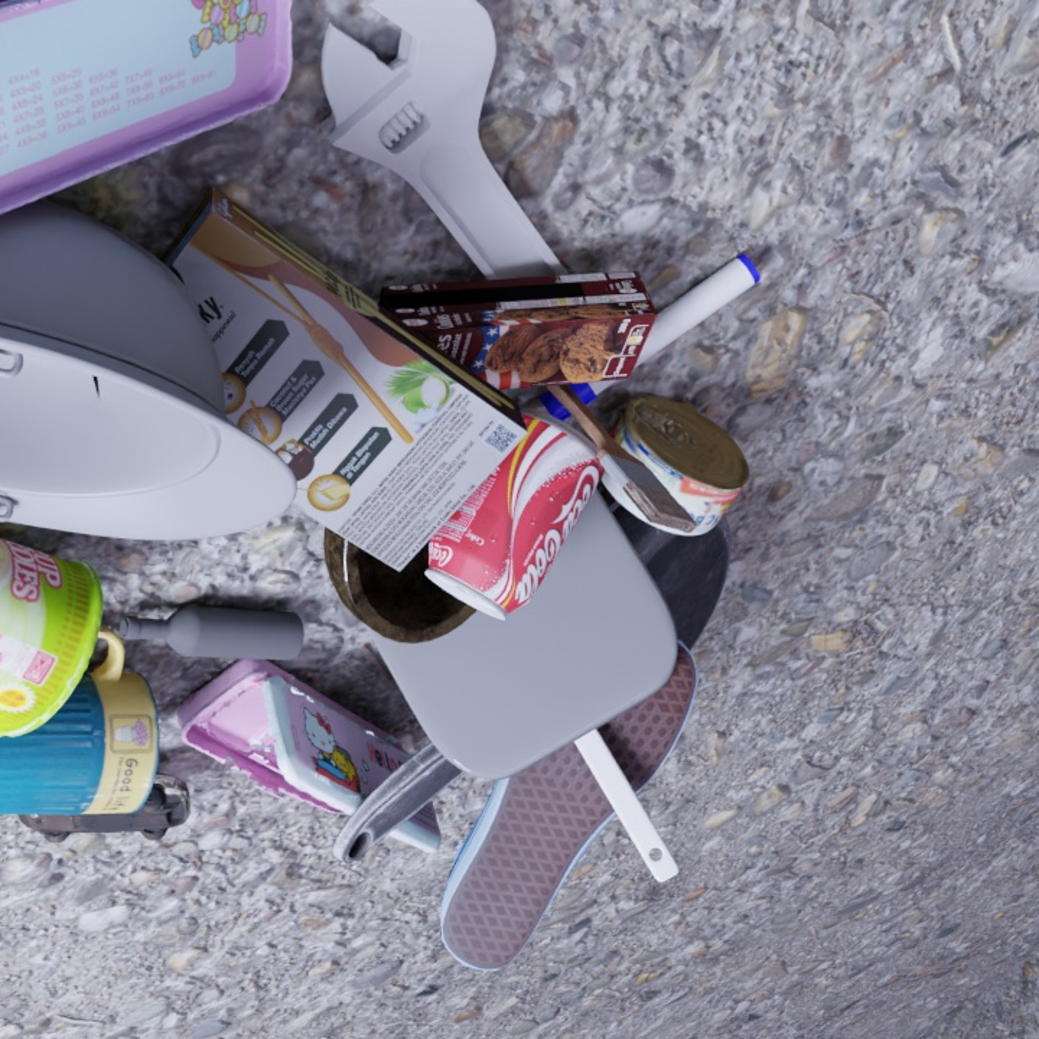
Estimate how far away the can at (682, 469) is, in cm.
80.5
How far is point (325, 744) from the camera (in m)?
0.84
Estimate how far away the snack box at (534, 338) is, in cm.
69.3
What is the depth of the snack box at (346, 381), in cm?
63.9
